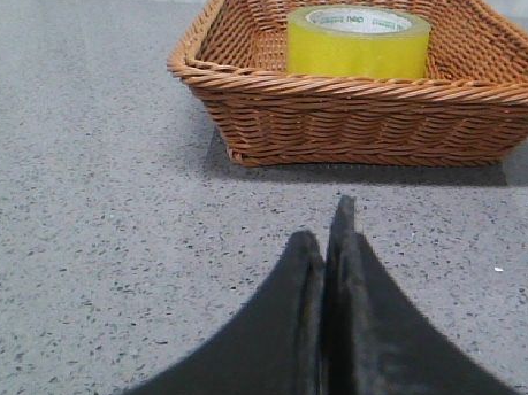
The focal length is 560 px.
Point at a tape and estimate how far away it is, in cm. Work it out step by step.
Pixel: (334, 40)
Opposite edges: (288, 37), (427, 44)
Size in the image = √((427 - 288)² + (44 - 37)²) = 139 px
Actual size ≈ 10.3 cm
Depth = focal length × actual size / size in the image = 560 × 10.3 / 139 = 41.5 cm
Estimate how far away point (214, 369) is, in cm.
6.4
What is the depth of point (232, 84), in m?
0.288
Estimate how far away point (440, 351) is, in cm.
7.1
